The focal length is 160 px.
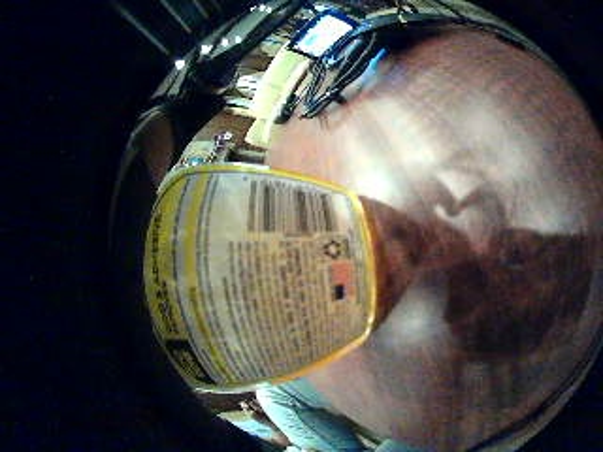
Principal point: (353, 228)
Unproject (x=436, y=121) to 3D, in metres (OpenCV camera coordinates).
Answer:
(0.051, -0.066, 0.071)

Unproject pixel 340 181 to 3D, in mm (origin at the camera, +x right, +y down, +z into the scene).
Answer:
(-12, -42, 137)

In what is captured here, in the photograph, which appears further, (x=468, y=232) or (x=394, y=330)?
(x=394, y=330)

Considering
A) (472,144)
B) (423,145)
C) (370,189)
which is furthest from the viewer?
(370,189)

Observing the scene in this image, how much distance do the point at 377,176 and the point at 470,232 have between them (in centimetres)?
7.1

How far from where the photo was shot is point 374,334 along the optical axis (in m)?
0.097

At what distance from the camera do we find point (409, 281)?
83mm

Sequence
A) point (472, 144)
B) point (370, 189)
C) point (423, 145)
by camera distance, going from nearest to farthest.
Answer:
point (472, 144), point (423, 145), point (370, 189)

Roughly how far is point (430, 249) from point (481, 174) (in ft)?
0.158

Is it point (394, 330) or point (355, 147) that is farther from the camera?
point (355, 147)

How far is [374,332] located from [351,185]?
118 mm

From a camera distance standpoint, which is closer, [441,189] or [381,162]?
[441,189]

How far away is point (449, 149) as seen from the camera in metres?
0.067

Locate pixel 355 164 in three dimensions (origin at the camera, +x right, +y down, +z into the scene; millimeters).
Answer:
(1, -53, 124)

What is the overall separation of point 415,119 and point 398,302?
4.74 inches

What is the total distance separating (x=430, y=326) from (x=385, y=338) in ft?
0.122

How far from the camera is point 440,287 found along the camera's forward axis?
0.227 ft

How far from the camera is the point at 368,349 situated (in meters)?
0.099

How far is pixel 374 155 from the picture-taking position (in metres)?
0.109

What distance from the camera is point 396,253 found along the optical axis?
0.300 feet

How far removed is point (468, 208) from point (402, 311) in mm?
70

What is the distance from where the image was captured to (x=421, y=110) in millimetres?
78

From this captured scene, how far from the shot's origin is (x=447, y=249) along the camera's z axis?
0.069 metres
